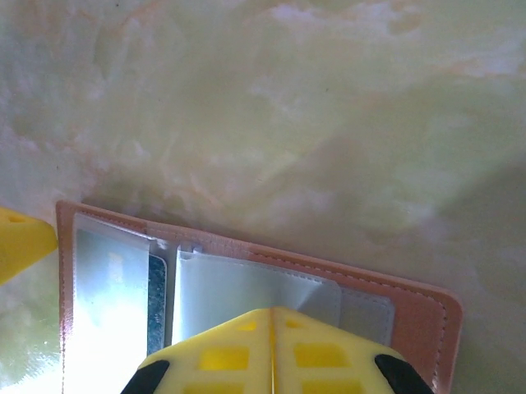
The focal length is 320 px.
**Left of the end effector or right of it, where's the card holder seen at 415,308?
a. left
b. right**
b

